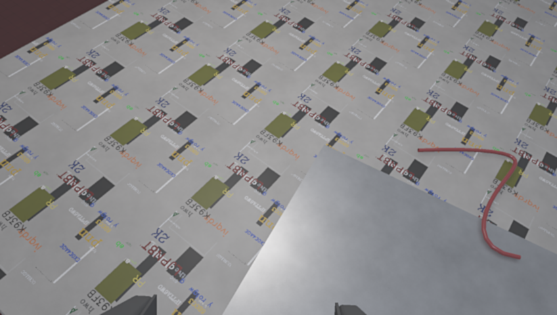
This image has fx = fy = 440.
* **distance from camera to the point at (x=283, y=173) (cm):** 62.5
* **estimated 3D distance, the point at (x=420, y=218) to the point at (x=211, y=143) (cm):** 31.0
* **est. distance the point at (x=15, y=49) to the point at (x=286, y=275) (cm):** 173.7
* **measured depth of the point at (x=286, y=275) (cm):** 53.8
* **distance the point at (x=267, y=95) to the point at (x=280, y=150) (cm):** 10.9
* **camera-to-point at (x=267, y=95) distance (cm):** 70.8
